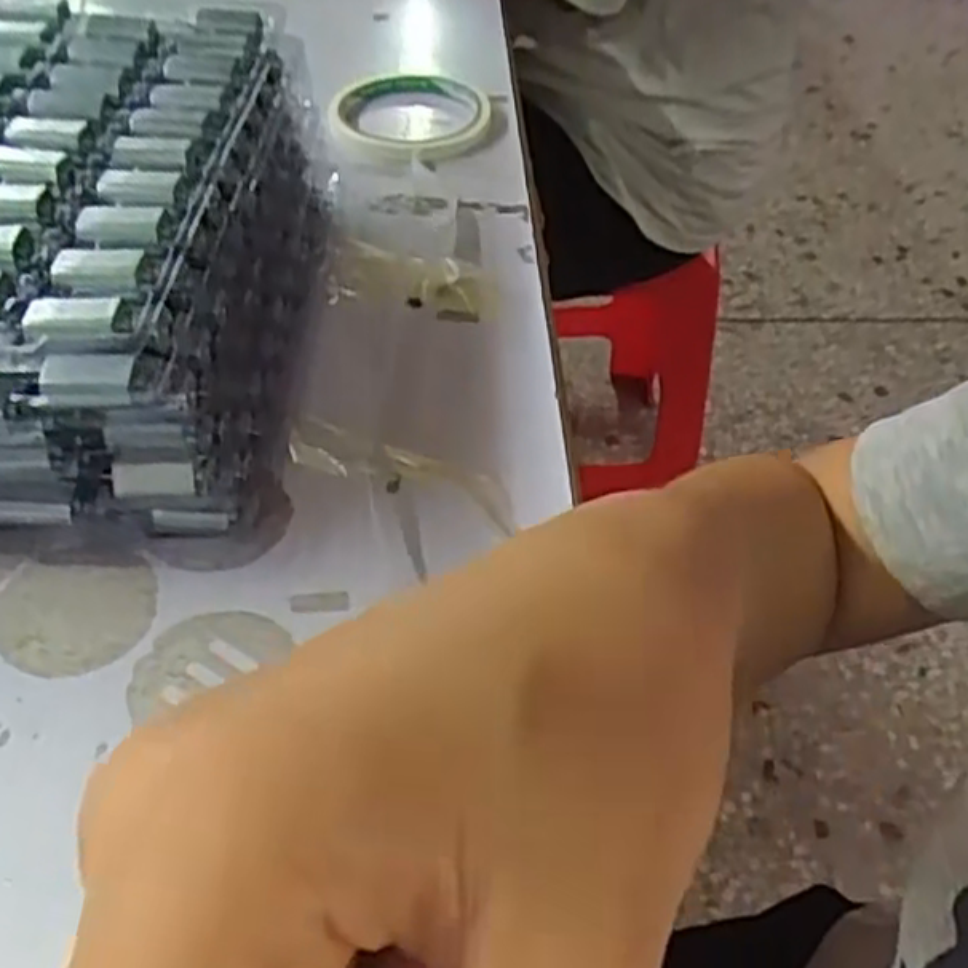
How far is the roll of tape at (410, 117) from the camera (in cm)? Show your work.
Endpoints: (328, 115), (492, 115)
Physical size ≈ 9.5 cm
Size in pixels = 492 − 328 = 164 px
Focal length ≈ 1030 px
Distance = focal length × physical size ÷ size in pixels = 1030 × 9.5 ÷ 164 = 59.7 cm
